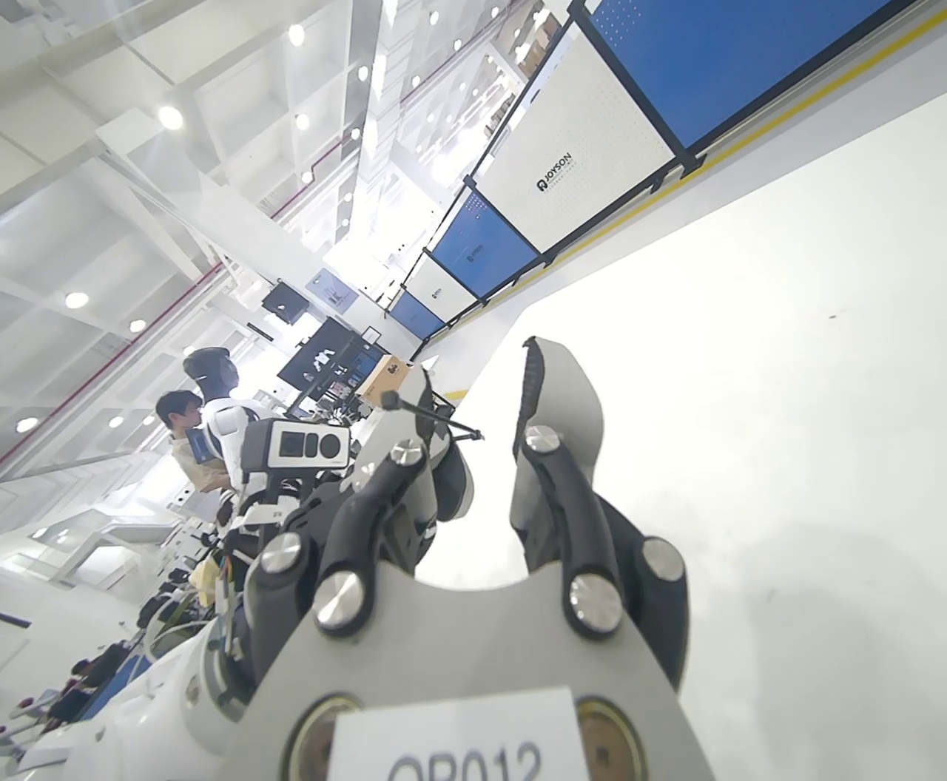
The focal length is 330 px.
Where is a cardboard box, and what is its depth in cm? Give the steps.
Position in the image: (389, 373)
Edge pixels: (368, 402), (400, 360)
Apparent size = sqrt((400 - 368)^2 + (402 - 360)^2) = 53 px
Physical size ≈ 26.0 cm
Depth = focal length * physical size / apparent size = 330 * 26.0 / 53 = 161.9 cm
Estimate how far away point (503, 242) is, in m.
2.910
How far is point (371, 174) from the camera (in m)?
5.022
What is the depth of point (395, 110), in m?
4.722
